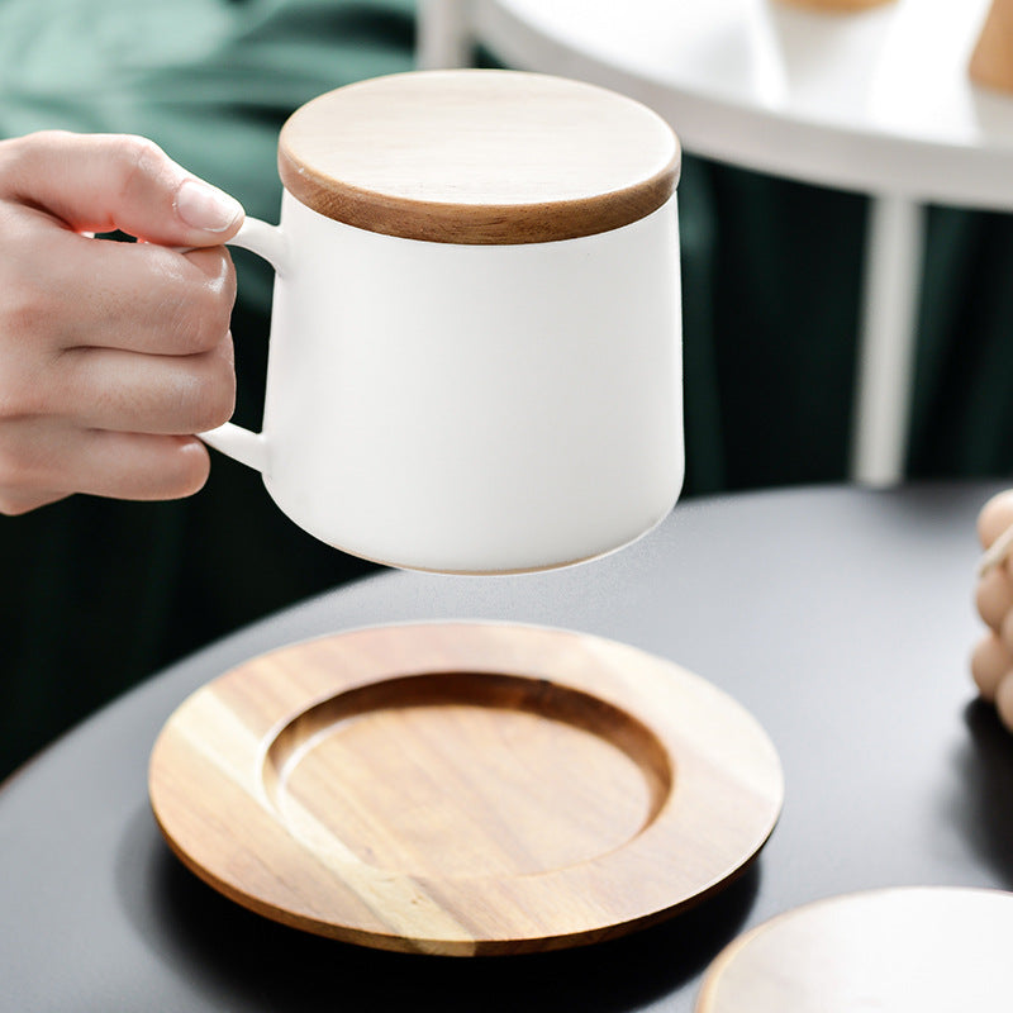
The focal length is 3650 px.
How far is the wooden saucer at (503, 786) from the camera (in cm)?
80.0
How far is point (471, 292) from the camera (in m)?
0.708
